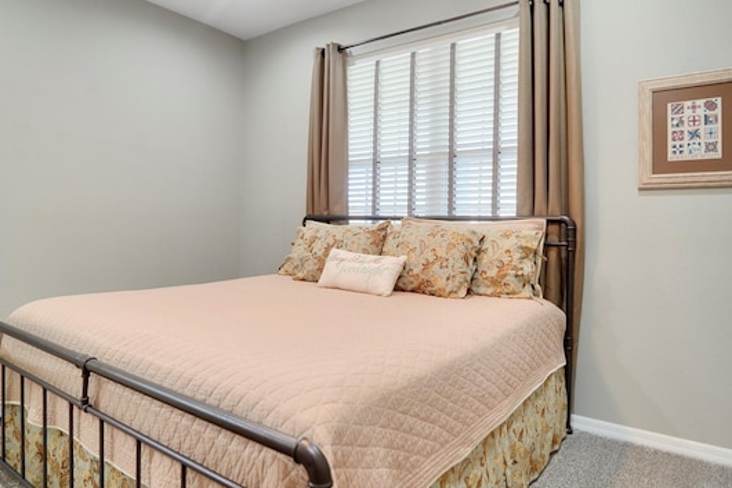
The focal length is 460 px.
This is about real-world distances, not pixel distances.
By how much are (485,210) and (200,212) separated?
7.64ft

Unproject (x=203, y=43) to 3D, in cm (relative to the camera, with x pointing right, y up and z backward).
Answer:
(-135, 167, -371)

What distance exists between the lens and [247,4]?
3.34 meters

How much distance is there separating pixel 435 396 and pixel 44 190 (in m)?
2.81

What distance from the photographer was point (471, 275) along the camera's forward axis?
2304 millimetres

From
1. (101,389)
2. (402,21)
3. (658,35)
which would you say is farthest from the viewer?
(402,21)

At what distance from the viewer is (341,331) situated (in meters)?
1.54

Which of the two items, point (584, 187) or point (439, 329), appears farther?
point (584, 187)

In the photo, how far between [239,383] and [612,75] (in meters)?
2.37

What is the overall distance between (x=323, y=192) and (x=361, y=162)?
36 centimetres

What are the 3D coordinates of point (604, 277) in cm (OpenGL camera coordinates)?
(126, -17, -244)

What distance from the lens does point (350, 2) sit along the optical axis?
129 inches

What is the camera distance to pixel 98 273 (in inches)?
123

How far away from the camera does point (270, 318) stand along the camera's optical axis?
1.71 meters

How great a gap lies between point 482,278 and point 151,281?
2.49m

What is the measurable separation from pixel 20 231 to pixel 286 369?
2.52m

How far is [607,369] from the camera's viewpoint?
2458mm

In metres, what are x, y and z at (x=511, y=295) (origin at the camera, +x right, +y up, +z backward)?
(0.70, -0.24, -2.23)

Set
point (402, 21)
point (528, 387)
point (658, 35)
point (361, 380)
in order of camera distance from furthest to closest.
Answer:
point (402, 21) > point (658, 35) > point (528, 387) > point (361, 380)

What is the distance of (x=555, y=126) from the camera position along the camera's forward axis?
242 cm

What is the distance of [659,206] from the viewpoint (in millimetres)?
2282

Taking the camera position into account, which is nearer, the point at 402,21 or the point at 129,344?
the point at 129,344

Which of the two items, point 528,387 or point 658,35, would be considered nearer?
point 528,387
